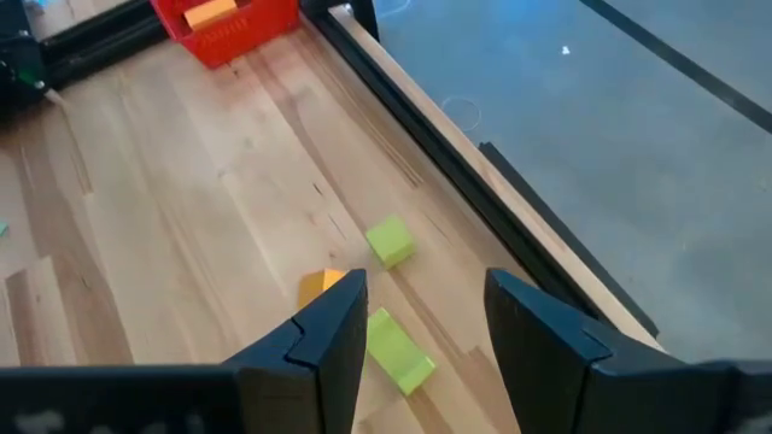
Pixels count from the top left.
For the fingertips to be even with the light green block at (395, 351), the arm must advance 15.4 cm.
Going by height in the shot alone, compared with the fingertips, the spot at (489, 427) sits lower.
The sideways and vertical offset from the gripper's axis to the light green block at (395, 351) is 0.9 cm to the left and 15.0 cm down.
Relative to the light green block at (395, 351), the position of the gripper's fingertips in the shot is higher.
